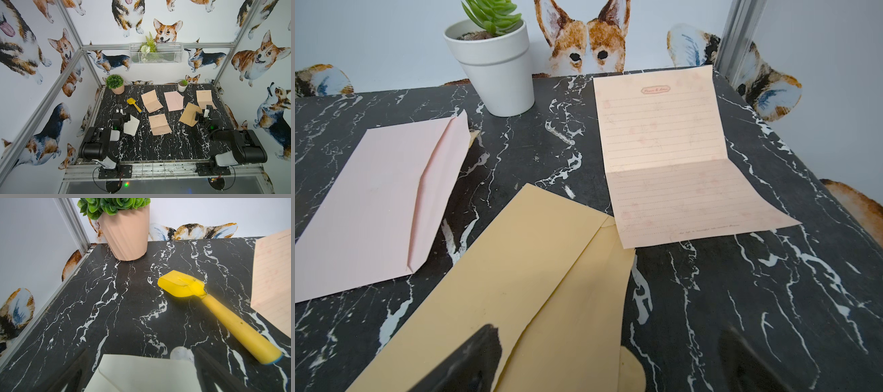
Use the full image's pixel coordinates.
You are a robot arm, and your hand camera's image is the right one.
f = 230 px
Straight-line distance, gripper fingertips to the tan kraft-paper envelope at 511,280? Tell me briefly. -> About 11.0cm.
